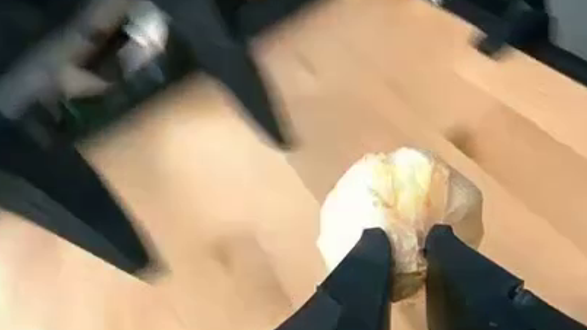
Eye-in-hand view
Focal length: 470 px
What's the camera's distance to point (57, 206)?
17.6cm
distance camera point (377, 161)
13.1cm
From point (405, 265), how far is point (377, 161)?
3.6cm
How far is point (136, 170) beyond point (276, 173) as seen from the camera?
7.5cm
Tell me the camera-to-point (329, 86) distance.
39.4cm
